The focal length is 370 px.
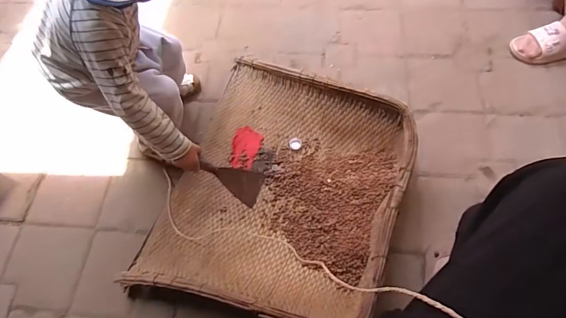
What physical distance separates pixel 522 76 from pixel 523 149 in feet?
0.77

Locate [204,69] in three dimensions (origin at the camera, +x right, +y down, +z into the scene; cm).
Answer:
(-25.7, -29.3, 119.7)

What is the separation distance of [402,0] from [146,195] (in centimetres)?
112.9

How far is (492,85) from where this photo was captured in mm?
1145

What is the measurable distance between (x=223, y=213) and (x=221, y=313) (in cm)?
23.4

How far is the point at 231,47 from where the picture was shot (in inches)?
48.97

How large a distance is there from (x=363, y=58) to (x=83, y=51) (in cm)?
84.6

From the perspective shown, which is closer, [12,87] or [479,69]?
[479,69]

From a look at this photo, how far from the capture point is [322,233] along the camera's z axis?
0.89 meters

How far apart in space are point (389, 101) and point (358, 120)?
10.8 centimetres

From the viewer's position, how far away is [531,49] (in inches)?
45.77

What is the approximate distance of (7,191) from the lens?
101.6 centimetres

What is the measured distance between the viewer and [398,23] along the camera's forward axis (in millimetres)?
1269

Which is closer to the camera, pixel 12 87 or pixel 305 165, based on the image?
pixel 305 165

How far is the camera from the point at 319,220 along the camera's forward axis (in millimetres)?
914

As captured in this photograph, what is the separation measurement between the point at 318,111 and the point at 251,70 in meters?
0.25

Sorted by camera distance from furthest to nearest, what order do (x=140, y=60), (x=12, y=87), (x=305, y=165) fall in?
(x=12, y=87), (x=305, y=165), (x=140, y=60)

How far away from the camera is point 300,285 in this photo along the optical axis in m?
0.83

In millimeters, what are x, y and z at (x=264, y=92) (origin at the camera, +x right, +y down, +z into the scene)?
(-56, -198, 1090)

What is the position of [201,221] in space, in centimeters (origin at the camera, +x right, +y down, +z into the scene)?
(-20.5, 15.6, 92.2)

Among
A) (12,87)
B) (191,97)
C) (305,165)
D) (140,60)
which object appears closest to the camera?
(140,60)

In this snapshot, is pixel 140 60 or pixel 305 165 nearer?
pixel 140 60

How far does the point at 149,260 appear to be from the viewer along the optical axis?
2.828ft
